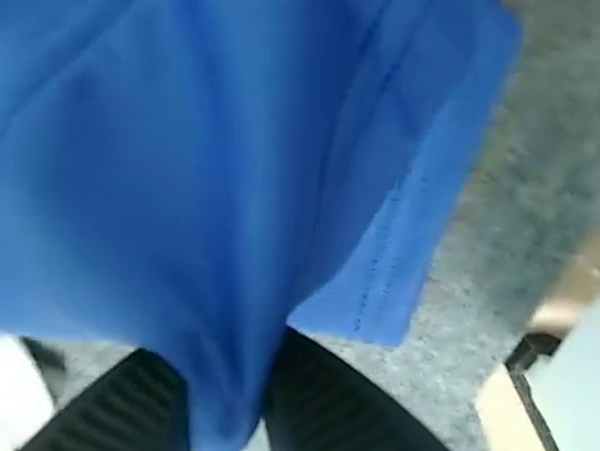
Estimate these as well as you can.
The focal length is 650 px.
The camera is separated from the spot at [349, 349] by 0.213 meters.
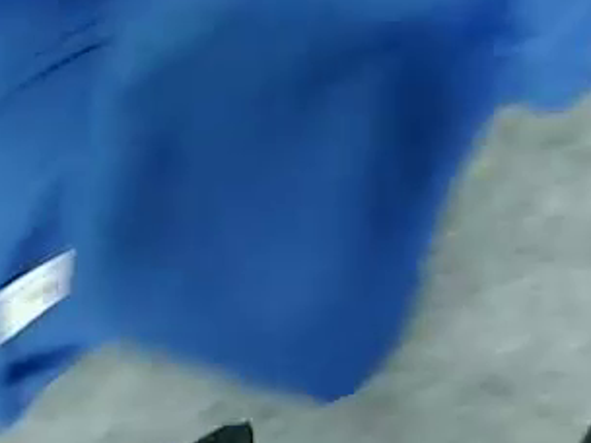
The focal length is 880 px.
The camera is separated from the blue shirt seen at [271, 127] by 0.191 meters.
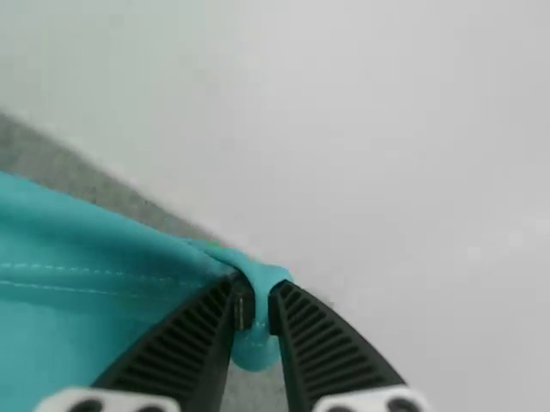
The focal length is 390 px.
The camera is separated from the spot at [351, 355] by 0.089 meters.
